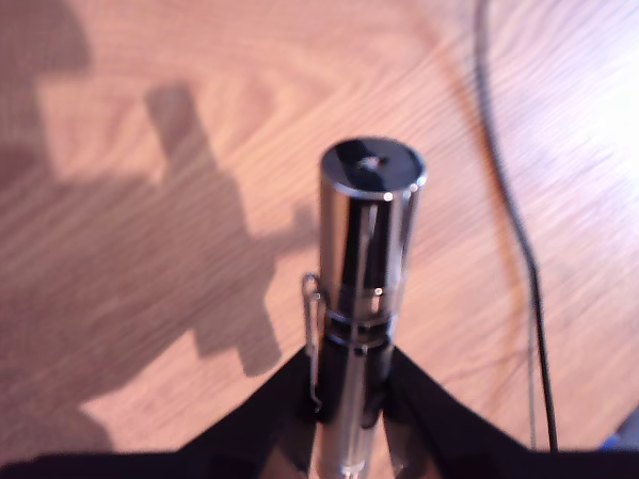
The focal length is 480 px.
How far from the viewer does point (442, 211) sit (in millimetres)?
243

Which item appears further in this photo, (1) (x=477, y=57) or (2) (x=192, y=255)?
(1) (x=477, y=57)

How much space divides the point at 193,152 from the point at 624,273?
29.8 centimetres

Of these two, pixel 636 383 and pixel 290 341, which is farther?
pixel 636 383

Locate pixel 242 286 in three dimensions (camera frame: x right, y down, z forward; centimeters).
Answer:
(-3.0, 1.9, 19.0)

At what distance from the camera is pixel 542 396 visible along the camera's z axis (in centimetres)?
28.6

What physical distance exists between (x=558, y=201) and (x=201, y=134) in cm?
21.6

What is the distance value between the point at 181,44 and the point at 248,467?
156 mm

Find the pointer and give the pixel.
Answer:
[366, 278]

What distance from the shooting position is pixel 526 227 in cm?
27.4

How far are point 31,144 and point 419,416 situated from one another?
0.142m

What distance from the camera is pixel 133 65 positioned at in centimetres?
17.2

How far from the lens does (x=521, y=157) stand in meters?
0.271

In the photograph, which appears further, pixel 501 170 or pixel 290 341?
pixel 501 170

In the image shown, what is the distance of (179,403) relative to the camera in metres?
0.178

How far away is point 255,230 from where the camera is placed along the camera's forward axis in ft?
0.632

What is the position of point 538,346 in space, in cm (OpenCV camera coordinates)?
(13.0, 6.4, 28.3)

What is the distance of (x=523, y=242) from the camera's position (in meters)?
0.273
